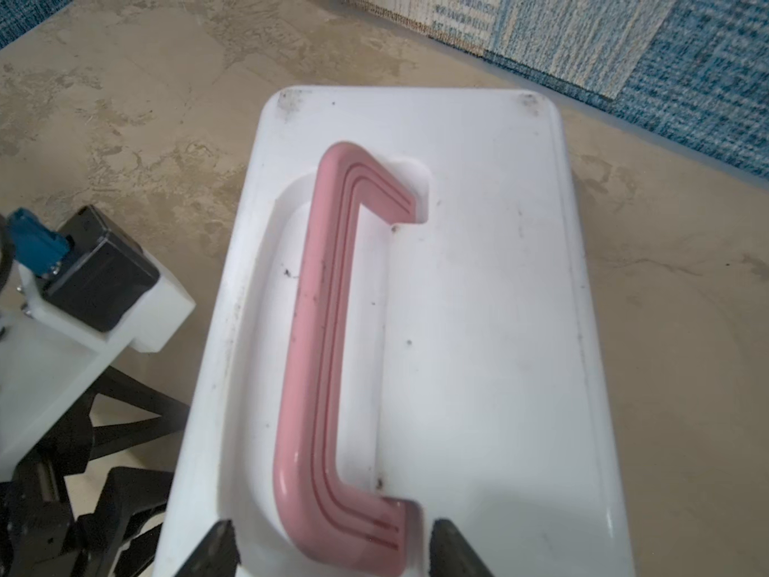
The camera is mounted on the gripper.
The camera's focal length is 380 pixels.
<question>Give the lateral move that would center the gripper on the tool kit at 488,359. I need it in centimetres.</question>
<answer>right: 5.3</answer>
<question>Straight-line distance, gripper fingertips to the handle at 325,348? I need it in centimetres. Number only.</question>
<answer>5.0</answer>
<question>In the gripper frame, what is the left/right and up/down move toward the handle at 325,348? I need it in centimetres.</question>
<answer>left: 0.1, up: 3.2</answer>
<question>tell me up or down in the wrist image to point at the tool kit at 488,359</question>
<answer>up</answer>
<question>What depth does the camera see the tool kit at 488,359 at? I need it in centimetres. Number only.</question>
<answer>12.6</answer>
